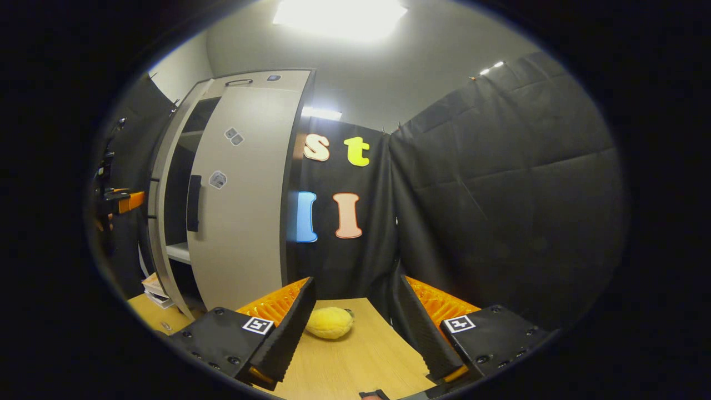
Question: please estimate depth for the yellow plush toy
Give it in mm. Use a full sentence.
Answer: From the viewpoint of this photo, the yellow plush toy is 483 mm away.

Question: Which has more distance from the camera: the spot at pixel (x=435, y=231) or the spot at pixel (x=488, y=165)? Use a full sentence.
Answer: Of the spot at pixel (x=488, y=165) and the spot at pixel (x=435, y=231), the camera is farther from the spot at pixel (x=435, y=231).

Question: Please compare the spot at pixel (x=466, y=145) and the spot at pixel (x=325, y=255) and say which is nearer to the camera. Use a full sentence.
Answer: Between the spot at pixel (x=325, y=255) and the spot at pixel (x=466, y=145), the nearer to the camera turns out to be the spot at pixel (x=466, y=145).

